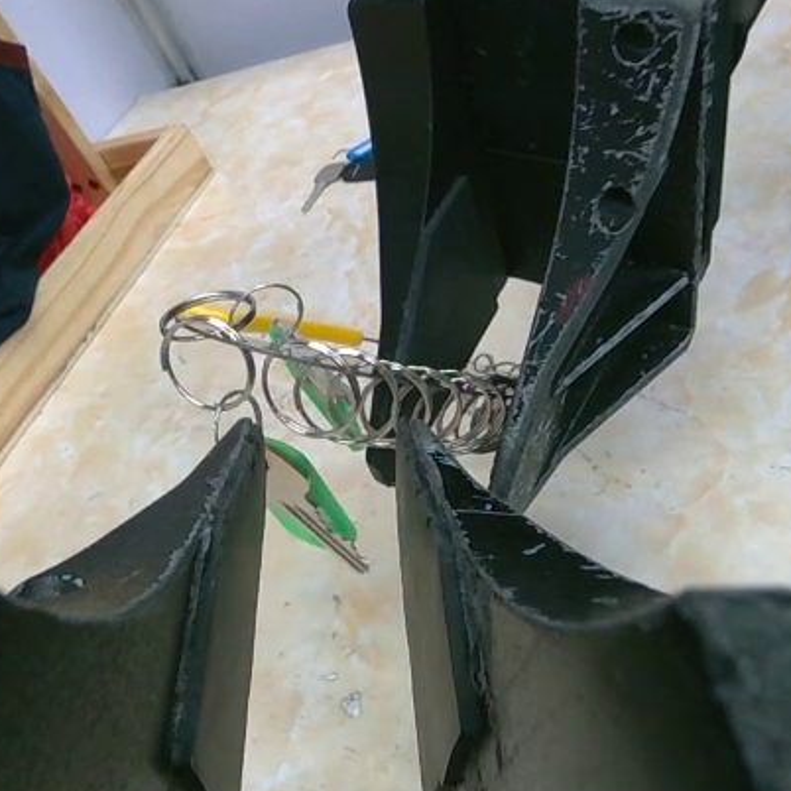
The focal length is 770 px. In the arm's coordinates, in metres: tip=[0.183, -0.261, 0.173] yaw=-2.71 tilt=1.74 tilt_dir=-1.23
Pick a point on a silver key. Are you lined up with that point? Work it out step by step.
Silver key: at (331, 172)
Spot straight below the gripper: (560, 759)
Error right in the picture ≈ -0.070 m
Error up in the picture ≈ 0.420 m
Picture right, in the arm's axes = (cos(yaw), sin(yaw)) = (cos(-2.71), sin(-2.71)) = (-0.908, -0.418)
Picture up, in the arm's axes = (-sin(yaw), cos(yaw)) = (0.418, -0.908)
Move = error right × picture right + error up × picture up = -0.070 × (-0.908, -0.418) + 0.420 × (0.418, -0.908) = (0.239, -0.352) m
Target = tip + move = (0.183, -0.261) + (0.239, -0.352) = (0.422, -0.613) m
Distance to move = √(0.239² + (-0.352)²) = 0.425 m
Lined up (within 0.02 m)? 0.425 ≥ 0.02, so no
